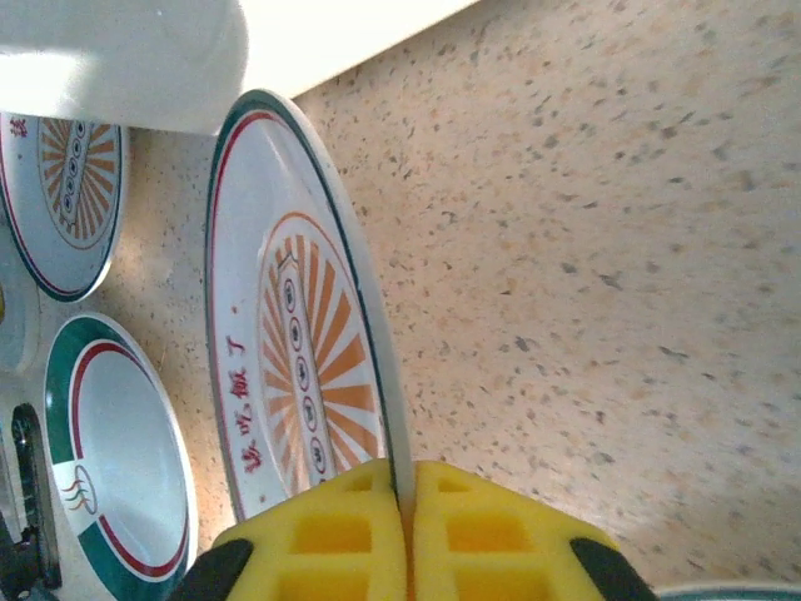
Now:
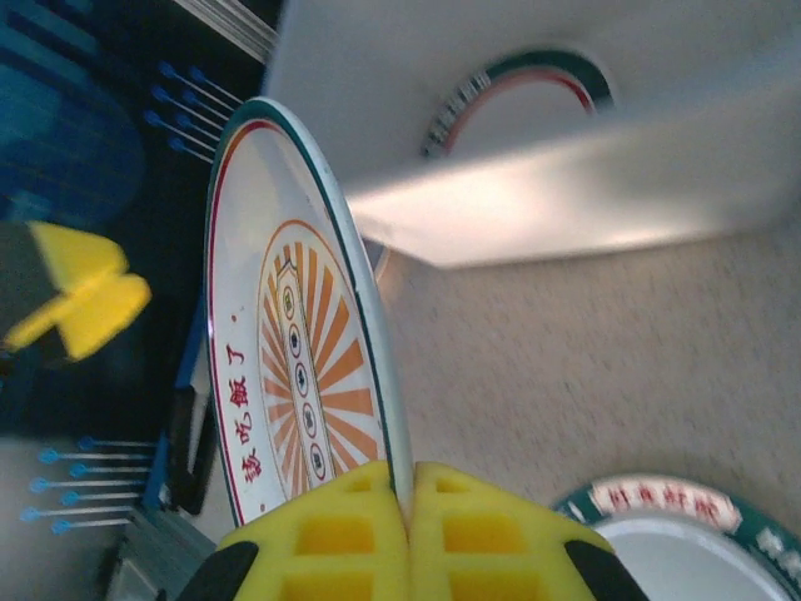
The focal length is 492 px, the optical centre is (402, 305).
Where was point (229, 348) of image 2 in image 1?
moved
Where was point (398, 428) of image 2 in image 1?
moved
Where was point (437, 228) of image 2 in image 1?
out of view
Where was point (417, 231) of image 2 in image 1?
out of view
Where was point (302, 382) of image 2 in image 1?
moved
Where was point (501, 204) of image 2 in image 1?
out of view
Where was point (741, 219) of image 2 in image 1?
out of view
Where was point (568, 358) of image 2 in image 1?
[513, 280]
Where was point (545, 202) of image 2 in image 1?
out of view
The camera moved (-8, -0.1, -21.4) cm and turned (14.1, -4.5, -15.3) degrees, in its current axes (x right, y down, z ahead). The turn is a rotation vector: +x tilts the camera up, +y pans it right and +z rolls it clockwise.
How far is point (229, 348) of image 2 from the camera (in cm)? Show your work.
Same point in image 1: it moved, so can't triangulate
Depth by eye ~ 20.0 cm
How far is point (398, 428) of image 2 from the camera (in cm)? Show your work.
Same point in image 1: it moved, so can't triangulate
Depth by eye ~ 7.9 cm
